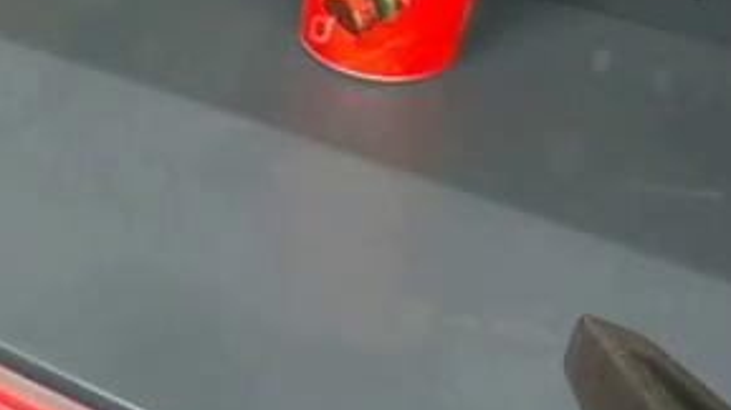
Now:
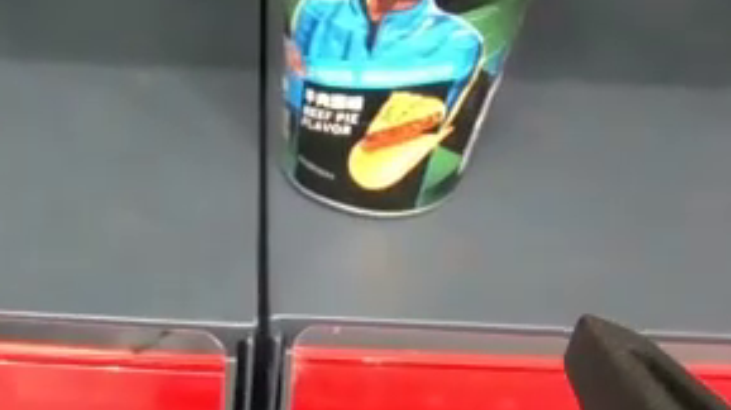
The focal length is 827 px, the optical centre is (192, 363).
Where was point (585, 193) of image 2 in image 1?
out of view
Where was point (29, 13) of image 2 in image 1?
out of view
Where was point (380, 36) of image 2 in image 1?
out of view
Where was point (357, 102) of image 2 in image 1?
out of view
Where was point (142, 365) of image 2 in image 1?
out of view
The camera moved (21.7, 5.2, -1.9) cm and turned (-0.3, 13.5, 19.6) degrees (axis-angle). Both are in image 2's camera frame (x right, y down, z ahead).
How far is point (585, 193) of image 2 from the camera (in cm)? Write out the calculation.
Match in image 1: out of view, so can't triangulate
Depth ≈ 27.9 cm
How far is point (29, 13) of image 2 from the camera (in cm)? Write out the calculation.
Match in image 1: out of view, so can't triangulate
Depth ≈ 36.5 cm
